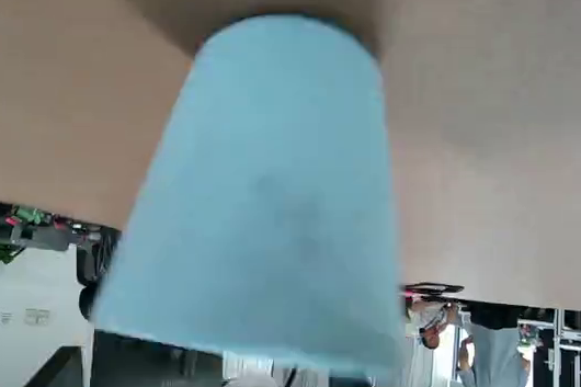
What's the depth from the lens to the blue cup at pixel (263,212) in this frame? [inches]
It's 3.3 inches away.
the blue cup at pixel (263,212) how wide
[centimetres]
Around 5.9 centimetres, I'd say.
